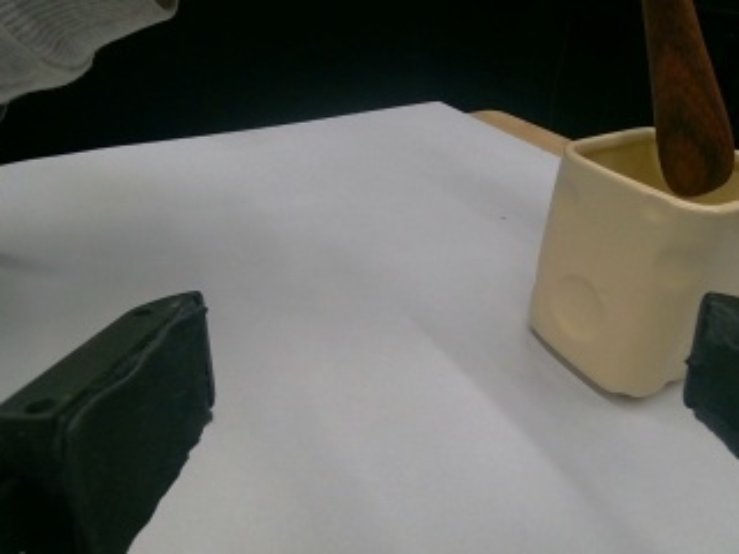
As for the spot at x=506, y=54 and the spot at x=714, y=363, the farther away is the spot at x=506, y=54.
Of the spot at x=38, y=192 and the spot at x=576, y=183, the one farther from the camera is the spot at x=38, y=192.
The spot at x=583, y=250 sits nine inches from the camera.
